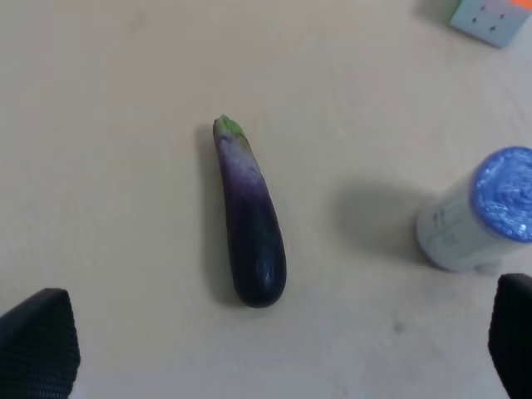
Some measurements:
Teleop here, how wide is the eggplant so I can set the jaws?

Approx. 3.7 cm

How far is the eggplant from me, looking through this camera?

Approx. 37.0 cm

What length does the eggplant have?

Approx. 14.4 cm

